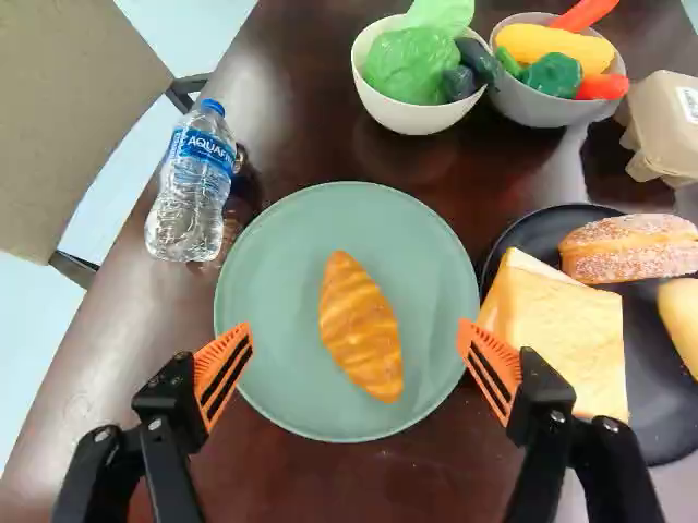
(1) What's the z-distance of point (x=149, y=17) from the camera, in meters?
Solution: 1.542 meters.
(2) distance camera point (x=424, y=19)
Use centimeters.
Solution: 28.3 centimeters.
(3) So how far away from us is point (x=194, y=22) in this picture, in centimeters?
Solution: 149.8 centimeters.
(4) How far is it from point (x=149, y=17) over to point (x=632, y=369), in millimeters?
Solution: 2641 millimeters.
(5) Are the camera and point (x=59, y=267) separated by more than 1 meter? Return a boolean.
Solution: False
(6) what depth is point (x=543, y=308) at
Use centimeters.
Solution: 21.5 centimeters.
